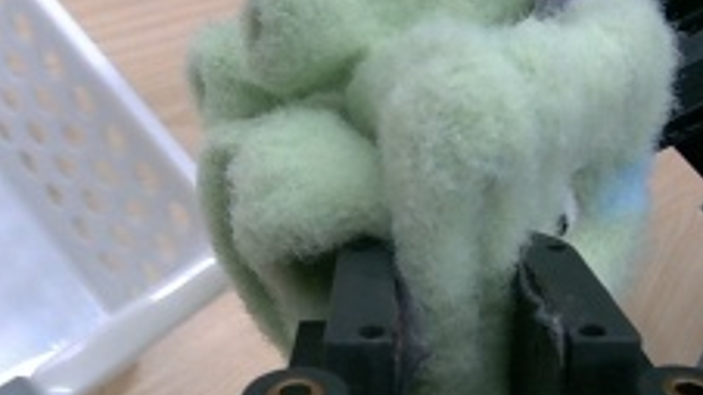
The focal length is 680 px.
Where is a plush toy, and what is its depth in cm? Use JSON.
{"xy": [440, 175], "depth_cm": 8.3}
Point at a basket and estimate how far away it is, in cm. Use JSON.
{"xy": [20, 129], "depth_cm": 21.9}
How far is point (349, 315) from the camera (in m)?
0.08
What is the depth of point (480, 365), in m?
0.09
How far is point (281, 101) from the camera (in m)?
0.11
